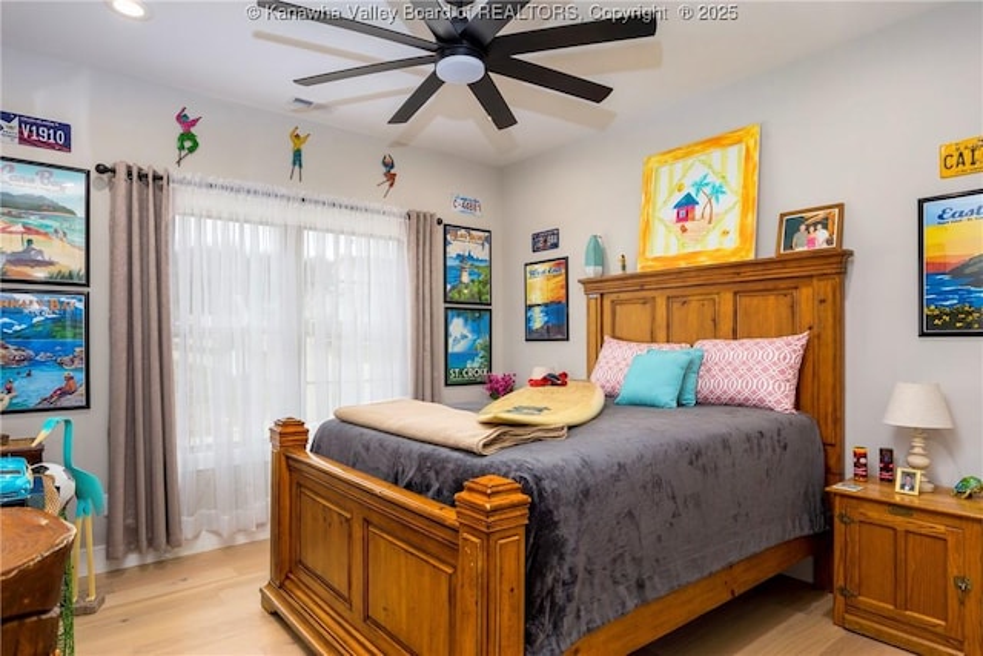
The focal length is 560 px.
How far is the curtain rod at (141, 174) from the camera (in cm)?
320.7
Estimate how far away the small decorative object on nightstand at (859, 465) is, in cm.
265.4
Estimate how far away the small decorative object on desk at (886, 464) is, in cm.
259.2
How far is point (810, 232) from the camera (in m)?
2.98
